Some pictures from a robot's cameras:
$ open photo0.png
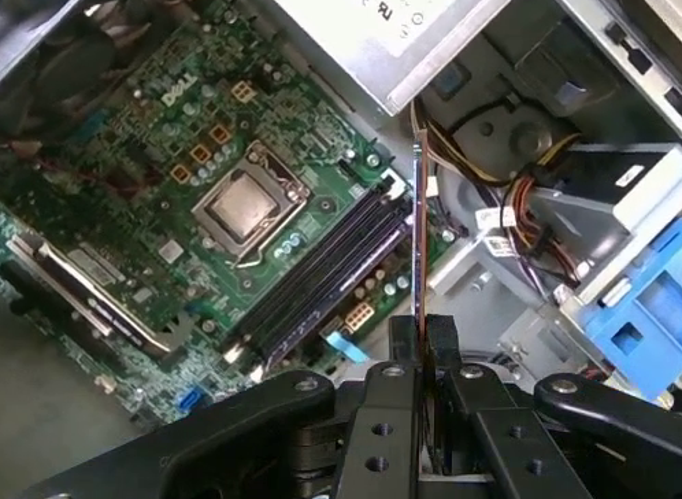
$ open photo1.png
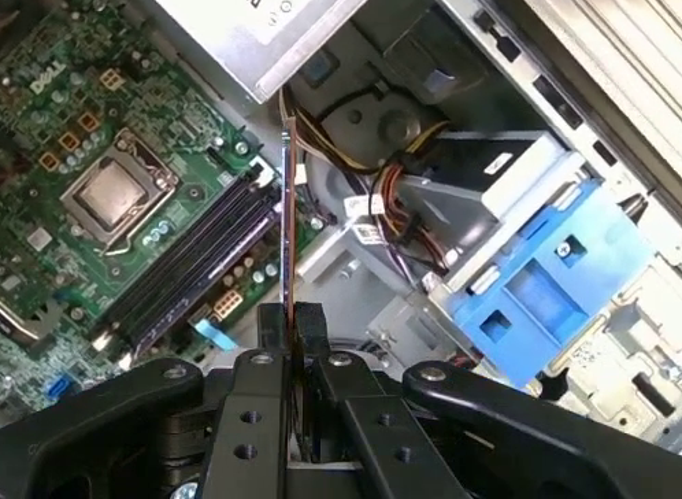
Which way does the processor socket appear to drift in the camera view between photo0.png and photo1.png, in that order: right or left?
Left
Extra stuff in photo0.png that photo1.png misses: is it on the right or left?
Left
